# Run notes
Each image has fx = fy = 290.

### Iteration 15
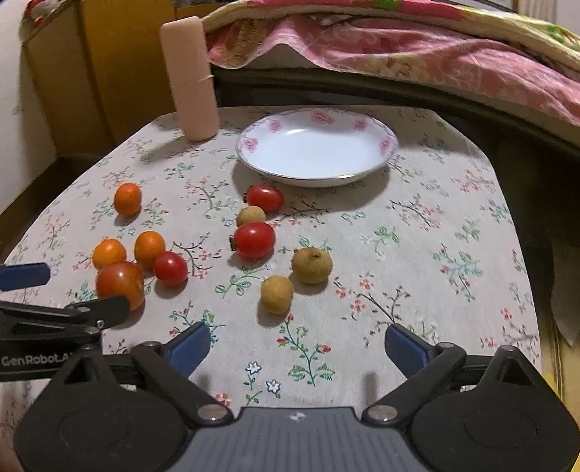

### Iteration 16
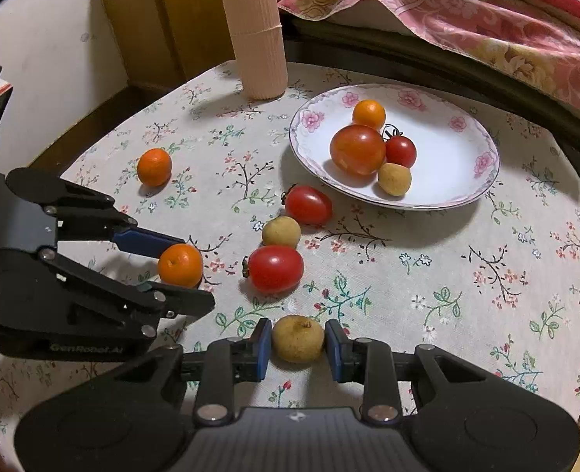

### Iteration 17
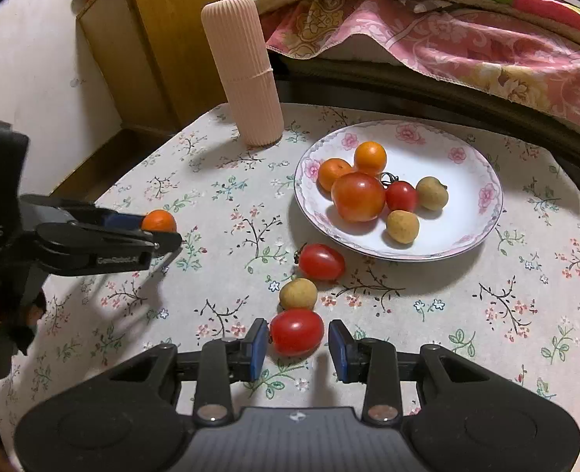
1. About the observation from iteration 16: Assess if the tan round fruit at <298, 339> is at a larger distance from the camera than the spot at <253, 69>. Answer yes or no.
no
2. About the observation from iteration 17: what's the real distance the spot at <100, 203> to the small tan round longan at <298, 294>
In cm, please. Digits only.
32.4
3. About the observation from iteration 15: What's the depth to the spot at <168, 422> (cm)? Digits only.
4.7
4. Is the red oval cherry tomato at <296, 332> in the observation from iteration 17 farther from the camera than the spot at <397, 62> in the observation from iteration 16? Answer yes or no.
no
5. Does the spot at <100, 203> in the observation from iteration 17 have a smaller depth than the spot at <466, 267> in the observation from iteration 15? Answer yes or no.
no
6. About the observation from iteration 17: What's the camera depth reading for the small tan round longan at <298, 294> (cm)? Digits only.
18.8
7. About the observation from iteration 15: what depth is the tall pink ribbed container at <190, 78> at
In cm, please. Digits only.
33.1
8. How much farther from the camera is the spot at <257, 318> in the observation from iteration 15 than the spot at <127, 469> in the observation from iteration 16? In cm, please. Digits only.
16.6
